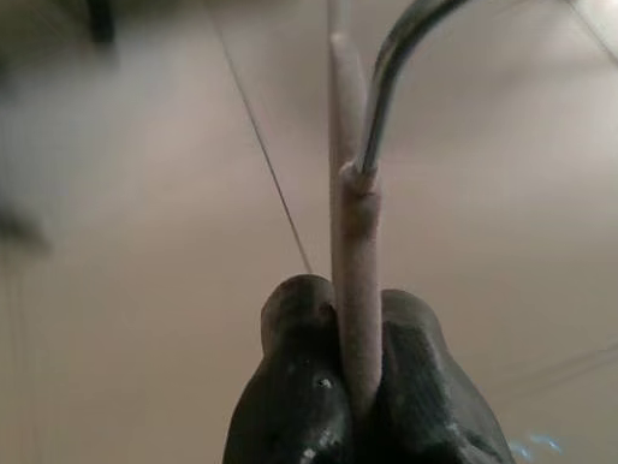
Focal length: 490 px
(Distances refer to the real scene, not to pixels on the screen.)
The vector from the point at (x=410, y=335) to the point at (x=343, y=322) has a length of 1.0 centimetres.
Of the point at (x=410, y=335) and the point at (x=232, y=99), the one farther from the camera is the point at (x=232, y=99).
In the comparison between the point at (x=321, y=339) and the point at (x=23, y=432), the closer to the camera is the point at (x=321, y=339).
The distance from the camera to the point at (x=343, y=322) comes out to 6.9 centimetres.
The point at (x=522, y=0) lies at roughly 90.3 centimetres from the camera.
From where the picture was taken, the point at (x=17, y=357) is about 90.3 centimetres away.
